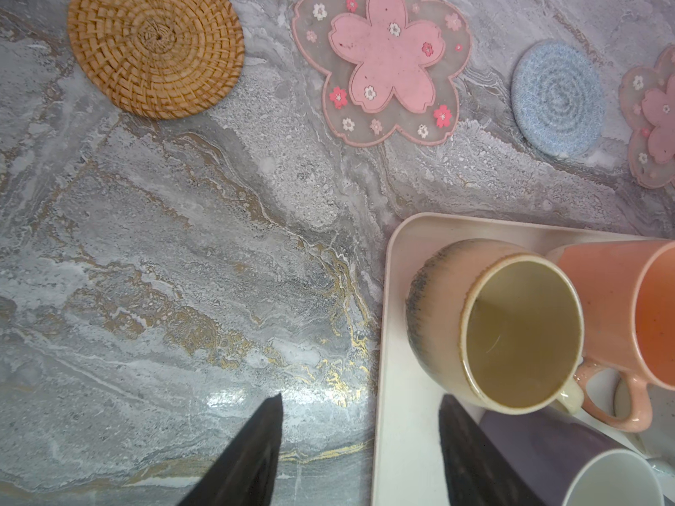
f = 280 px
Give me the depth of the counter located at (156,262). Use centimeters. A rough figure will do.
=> The camera is 21 cm from the counter located at (156,262).
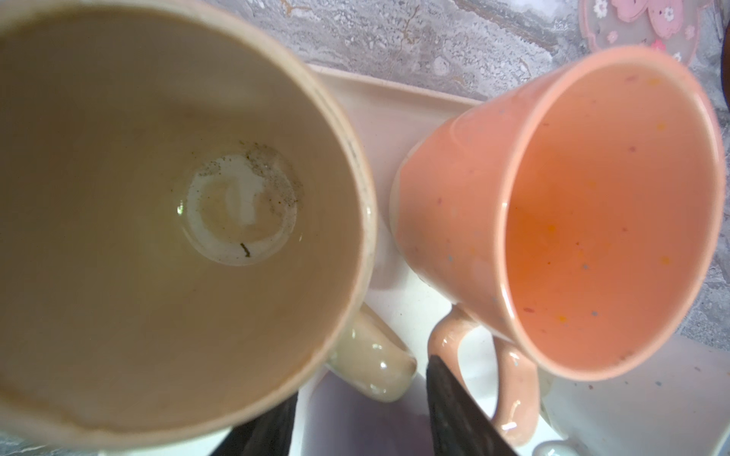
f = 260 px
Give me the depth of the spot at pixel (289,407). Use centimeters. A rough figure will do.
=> The camera is 8 cm from the spot at pixel (289,407).
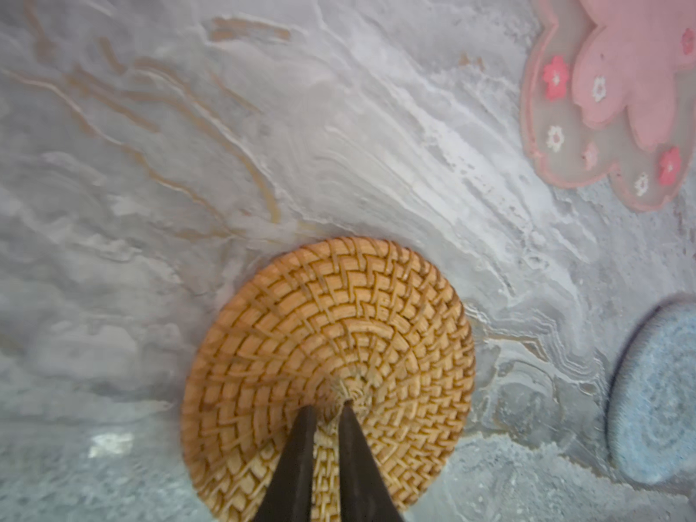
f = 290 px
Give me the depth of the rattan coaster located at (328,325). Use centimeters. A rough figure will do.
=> The camera is 10 cm from the rattan coaster located at (328,325).
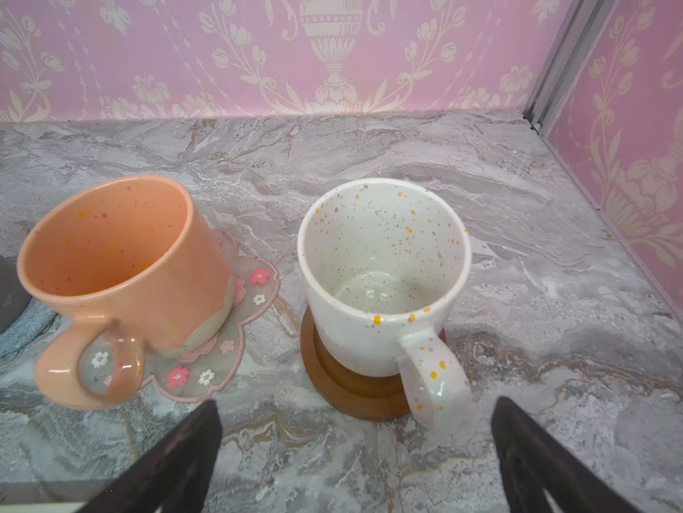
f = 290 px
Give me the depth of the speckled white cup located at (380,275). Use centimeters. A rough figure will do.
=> The camera is 24 cm from the speckled white cup located at (380,275).
